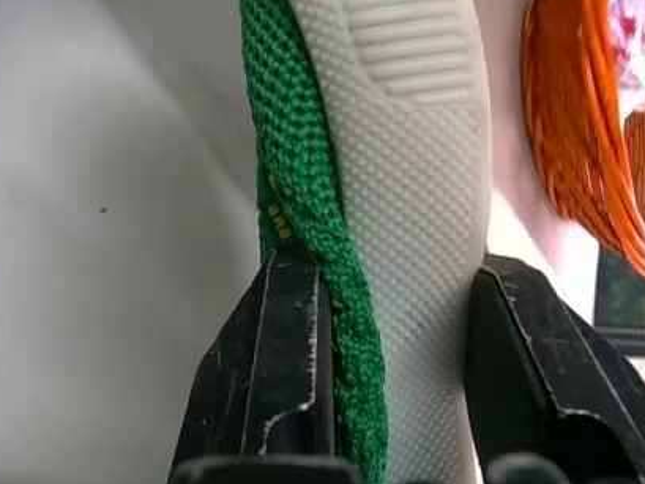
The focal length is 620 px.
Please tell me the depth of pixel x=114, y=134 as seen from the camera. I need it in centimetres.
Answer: 13.2 centimetres
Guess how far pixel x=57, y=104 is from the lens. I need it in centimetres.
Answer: 12.2 centimetres
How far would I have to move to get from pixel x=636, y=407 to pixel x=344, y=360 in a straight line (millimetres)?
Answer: 34 millimetres
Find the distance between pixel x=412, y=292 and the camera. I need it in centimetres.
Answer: 8.2 centimetres
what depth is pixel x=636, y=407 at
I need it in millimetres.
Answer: 63 millimetres
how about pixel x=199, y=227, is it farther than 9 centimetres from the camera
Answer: yes
